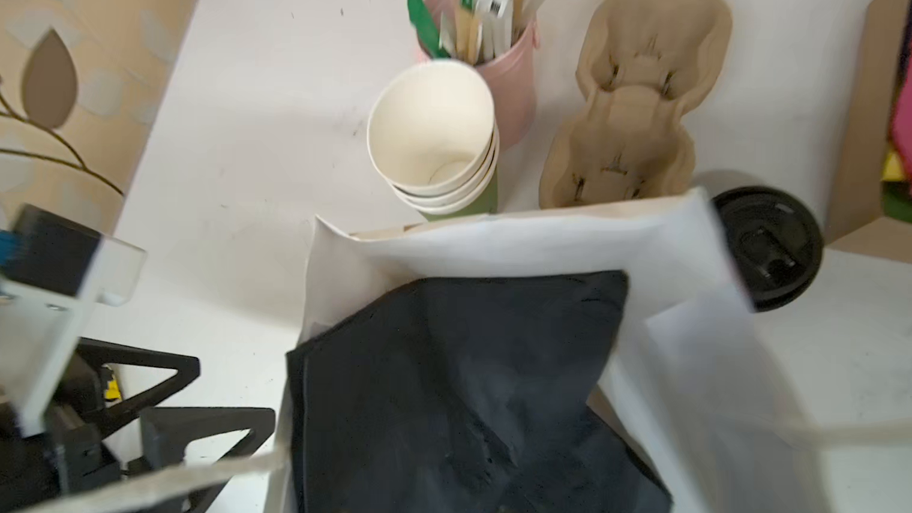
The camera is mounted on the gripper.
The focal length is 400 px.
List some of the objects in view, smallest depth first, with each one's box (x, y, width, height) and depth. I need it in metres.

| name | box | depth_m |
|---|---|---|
| white paper cup | [392, 129, 108, 85] | 0.286 |
| black plastic lid | [713, 186, 111, 125] | 0.288 |
| white paper cup | [367, 60, 128, 137] | 0.293 |

